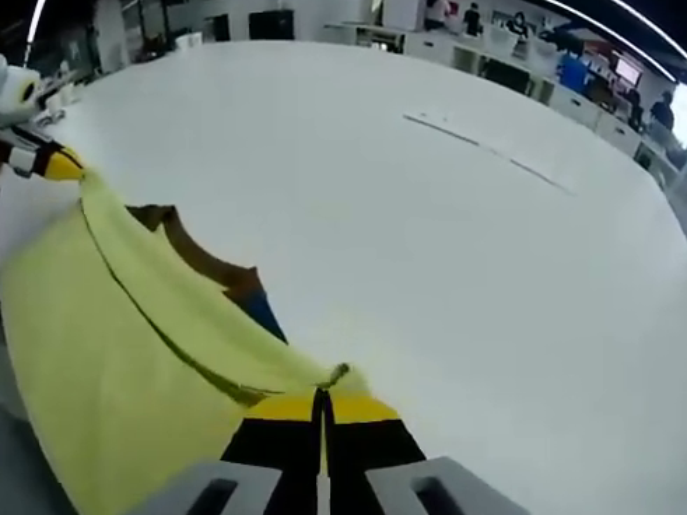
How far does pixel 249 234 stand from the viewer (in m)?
0.230

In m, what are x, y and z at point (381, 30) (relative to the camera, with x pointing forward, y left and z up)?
(1.836, -0.333, 1.804)

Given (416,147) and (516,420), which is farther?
(416,147)

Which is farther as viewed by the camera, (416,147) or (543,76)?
(543,76)

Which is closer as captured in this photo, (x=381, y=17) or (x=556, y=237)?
(x=556, y=237)

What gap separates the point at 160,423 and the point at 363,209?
8.81 inches

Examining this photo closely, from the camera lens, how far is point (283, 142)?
0.338 meters

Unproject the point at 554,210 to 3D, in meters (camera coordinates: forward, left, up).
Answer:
(0.291, -0.258, 0.057)

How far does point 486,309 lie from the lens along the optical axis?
196mm

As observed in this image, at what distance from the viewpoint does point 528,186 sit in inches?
12.54

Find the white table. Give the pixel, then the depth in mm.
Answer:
(442, 217), 259 mm

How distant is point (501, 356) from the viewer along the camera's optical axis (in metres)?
0.171

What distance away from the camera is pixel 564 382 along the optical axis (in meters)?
0.155

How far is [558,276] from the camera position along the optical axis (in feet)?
0.727

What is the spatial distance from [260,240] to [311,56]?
767 millimetres

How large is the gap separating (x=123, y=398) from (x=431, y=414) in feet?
0.588

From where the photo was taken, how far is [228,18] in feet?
7.539

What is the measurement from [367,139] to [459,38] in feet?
8.144
